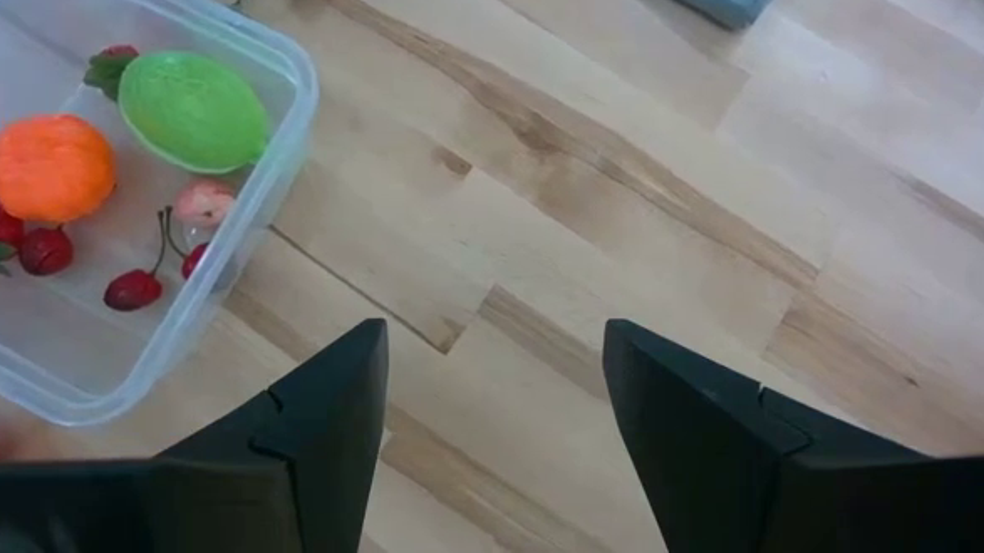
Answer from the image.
Right or left: which way would the green ball at [193, 109] need to move to be horizontally centred in the frame? Right
Should the gripper move to the right or to the left in order to line up with the orange ball at [47, 168]? Left
